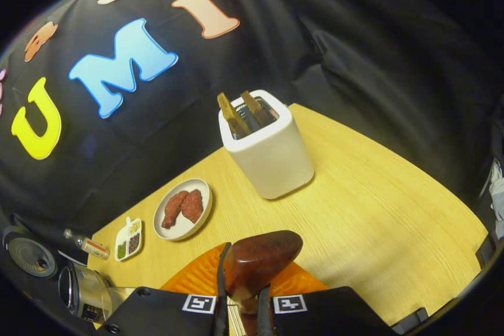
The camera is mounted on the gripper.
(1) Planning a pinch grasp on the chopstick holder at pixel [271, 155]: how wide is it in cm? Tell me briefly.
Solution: Roughly 11.8 cm.
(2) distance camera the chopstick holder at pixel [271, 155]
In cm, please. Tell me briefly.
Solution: About 29.2 cm.
